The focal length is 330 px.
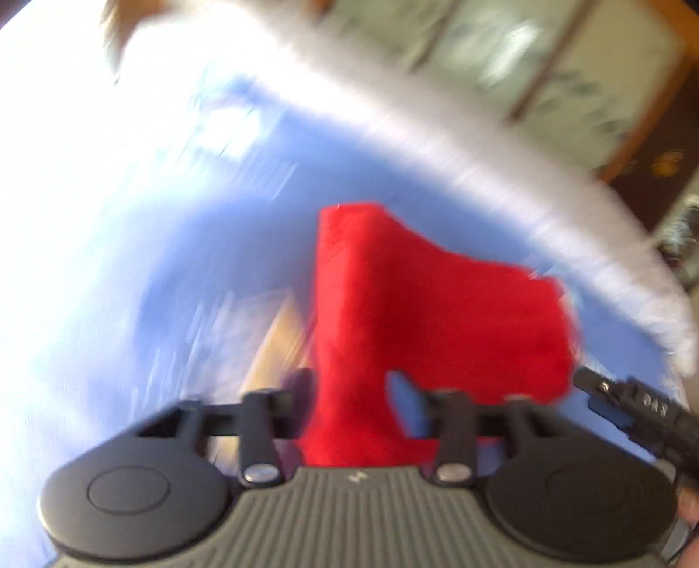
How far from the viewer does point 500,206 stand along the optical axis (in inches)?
22.35

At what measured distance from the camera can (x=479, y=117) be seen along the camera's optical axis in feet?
2.962

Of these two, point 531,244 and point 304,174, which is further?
point 531,244

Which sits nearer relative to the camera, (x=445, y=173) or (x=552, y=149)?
(x=445, y=173)

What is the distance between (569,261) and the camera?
0.587 meters

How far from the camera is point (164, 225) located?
270mm

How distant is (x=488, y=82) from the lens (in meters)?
1.454

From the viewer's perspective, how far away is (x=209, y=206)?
0.309 m

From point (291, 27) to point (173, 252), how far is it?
86.6 centimetres

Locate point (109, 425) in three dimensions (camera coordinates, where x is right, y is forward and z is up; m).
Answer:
(-0.165, 0.154, -0.083)

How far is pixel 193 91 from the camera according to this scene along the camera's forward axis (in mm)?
456

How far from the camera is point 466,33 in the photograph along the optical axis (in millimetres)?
1295

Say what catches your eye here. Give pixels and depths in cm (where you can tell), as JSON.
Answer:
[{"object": "blue sheet", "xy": [218, 261], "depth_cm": 27.5}, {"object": "red pants", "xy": [419, 306]}]

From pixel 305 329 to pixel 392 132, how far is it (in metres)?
0.453

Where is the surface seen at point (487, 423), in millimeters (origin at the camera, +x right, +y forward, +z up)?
(39, 90, -38)

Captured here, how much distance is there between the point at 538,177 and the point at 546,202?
0.513 ft

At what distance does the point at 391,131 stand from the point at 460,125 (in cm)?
30.1

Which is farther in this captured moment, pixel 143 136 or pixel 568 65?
pixel 568 65
